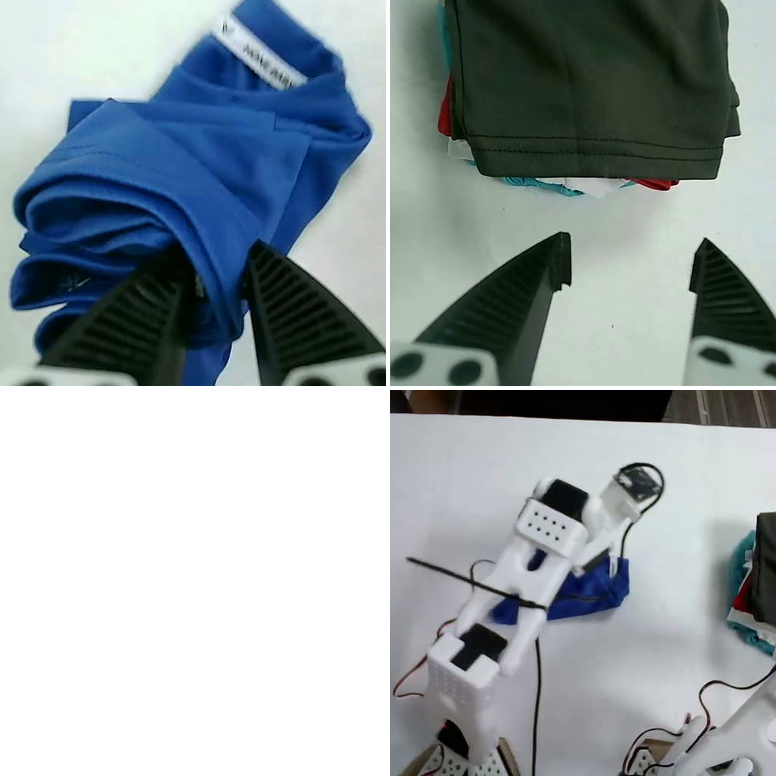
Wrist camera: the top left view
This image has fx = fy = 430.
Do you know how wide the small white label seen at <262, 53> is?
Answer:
I'd put it at 1.2 cm.
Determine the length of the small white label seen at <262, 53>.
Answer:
Maybe 4.3 cm.
